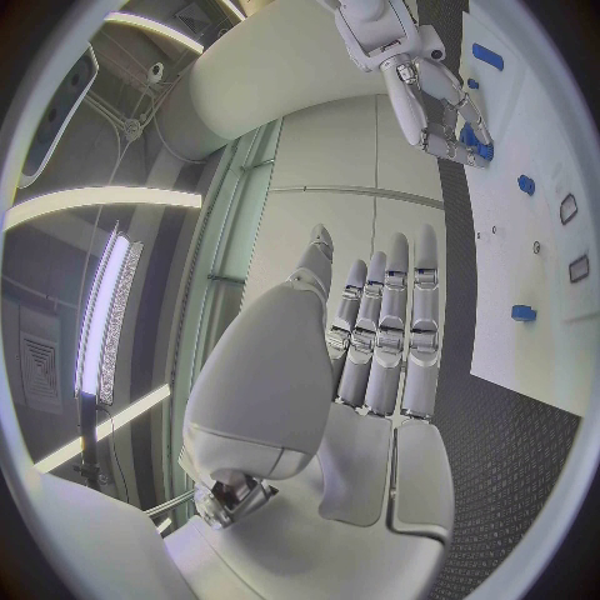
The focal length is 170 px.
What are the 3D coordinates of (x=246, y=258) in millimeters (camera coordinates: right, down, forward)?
(-542, -342, 1587)

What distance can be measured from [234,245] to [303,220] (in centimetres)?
99.5

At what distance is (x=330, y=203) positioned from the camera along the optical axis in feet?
3.497

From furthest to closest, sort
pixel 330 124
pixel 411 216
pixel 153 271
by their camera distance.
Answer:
pixel 153 271 > pixel 330 124 > pixel 411 216

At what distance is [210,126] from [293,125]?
2.799 feet

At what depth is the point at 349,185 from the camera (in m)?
1.030

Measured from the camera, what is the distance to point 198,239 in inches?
66.92

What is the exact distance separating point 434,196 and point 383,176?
1.205 feet

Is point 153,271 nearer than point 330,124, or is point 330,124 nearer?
point 330,124

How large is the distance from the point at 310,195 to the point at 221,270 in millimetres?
1232

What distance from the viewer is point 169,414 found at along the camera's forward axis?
5.326ft

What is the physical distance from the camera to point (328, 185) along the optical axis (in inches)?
42.49

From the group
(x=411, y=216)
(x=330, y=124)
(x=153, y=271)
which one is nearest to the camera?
(x=411, y=216)

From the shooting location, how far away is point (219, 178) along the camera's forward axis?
5.487 ft

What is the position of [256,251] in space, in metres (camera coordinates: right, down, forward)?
(-0.340, -0.298, 1.221)

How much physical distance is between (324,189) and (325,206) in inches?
4.58

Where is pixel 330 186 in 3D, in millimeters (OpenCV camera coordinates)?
(194, -639, 1073)

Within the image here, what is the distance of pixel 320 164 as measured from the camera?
1107 mm

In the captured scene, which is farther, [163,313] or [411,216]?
[163,313]

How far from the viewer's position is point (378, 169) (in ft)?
3.183

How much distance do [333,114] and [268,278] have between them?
1253 mm

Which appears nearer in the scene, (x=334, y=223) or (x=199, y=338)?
(x=334, y=223)

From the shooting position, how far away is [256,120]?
1.215 m
